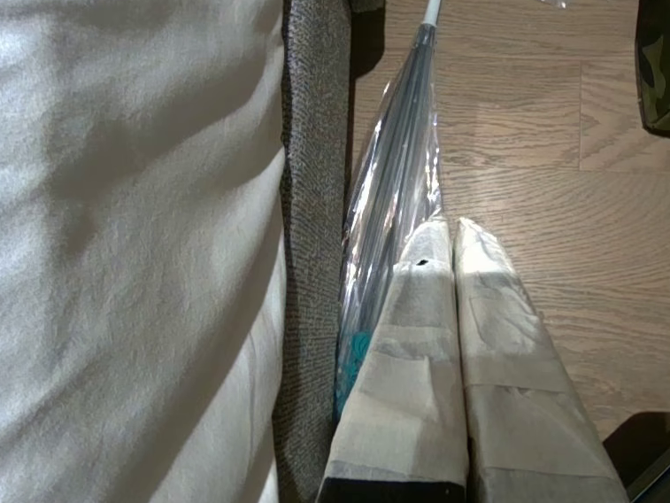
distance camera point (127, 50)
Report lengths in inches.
7.2 in.
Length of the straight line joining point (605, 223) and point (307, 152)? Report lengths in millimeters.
Somewhere around 403 mm.
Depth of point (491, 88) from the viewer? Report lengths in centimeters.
65.6 cm from the camera.
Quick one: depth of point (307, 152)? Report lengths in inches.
15.1 in.
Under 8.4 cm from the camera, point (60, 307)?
no
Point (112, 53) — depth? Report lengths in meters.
Approximately 0.177 m.
